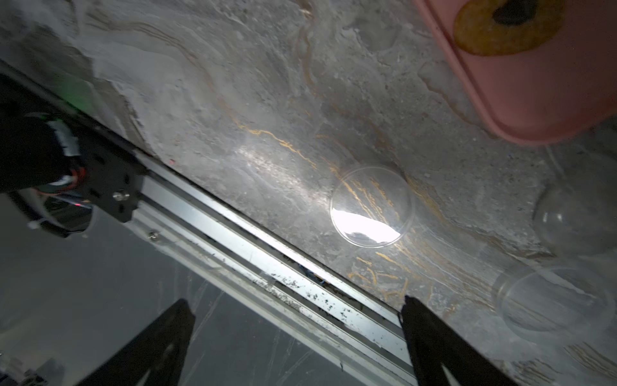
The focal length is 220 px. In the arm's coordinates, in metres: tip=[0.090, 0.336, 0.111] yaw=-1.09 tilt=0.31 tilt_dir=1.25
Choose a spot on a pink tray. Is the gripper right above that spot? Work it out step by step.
Pink tray: pixel (543, 93)
Where the gripper would land: (325, 220)
Offset right in the image: about 0.134 m
Offset up in the image: about 0.095 m
Image right, in the arm's axes = (cos(yaw), sin(yaw)) = (cos(-1.09), sin(-1.09)) = (0.462, -0.887)
Image up, in the arm's axes = (-sin(yaw), cos(yaw)) = (0.887, 0.462)
Move = offset right * image right + offset up * image up = 0.134 * (0.462, -0.887) + 0.095 * (0.887, 0.462) = (0.146, -0.075) m
Target = tip + move = (0.090, 0.336) + (0.146, -0.075) = (0.236, 0.261) m
Length of the move = sqrt(0.146^2 + (-0.075)^2) = 0.164 m
Lined up (within 0.02 m)? 0.164 >= 0.02, so no
